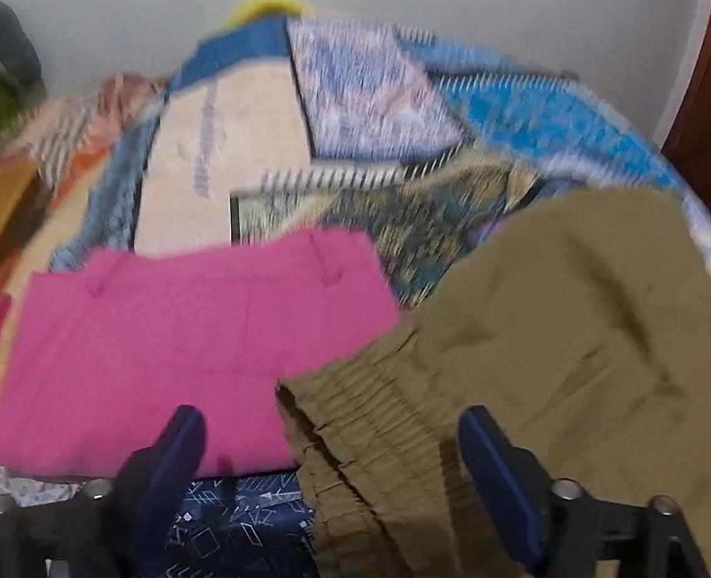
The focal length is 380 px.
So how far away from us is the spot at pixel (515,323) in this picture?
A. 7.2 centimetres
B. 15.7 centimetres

B

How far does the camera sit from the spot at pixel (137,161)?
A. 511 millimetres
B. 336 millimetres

B

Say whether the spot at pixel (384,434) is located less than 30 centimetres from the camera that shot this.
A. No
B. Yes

B

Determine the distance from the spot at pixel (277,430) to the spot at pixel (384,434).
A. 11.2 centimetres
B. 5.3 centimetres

B

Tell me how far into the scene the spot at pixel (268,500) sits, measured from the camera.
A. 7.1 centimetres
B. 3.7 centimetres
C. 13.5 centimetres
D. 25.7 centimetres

C

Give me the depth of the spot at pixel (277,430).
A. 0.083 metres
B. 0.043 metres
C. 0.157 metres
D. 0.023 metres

C

